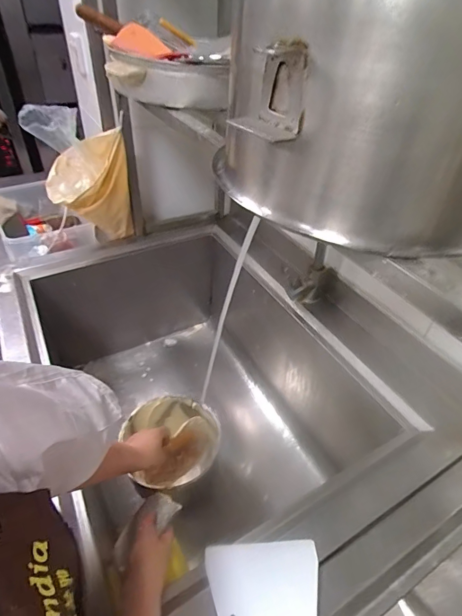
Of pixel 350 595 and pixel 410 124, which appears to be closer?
pixel 410 124

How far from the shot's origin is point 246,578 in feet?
1.63

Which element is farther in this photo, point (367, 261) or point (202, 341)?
point (202, 341)

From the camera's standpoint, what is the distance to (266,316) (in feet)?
4.08

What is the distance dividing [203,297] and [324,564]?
913 millimetres

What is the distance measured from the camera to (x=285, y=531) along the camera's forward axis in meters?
0.55

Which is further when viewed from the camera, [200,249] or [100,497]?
[200,249]

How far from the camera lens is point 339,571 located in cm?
51.5

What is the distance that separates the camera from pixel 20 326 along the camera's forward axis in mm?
844

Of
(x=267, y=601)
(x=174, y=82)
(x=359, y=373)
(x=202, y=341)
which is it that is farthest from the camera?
(x=202, y=341)

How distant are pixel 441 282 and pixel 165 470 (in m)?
0.64

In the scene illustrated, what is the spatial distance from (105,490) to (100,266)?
580 millimetres

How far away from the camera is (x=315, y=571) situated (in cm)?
50.7

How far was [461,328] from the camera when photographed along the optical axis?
287 millimetres

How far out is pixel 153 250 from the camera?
3.638 ft

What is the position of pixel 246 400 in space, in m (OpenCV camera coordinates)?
(0.051, 0.300, 1.214)

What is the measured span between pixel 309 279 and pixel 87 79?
84.3 centimetres

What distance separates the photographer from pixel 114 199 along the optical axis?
967 mm

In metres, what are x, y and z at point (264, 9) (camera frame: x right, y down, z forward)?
(0.028, -0.253, 0.317)

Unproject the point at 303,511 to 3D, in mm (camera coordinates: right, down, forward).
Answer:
(111, 312, 574)

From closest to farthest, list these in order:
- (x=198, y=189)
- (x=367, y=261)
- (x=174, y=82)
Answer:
(x=367, y=261)
(x=174, y=82)
(x=198, y=189)

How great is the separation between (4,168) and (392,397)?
2.46 meters

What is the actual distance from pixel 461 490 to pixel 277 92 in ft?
2.15
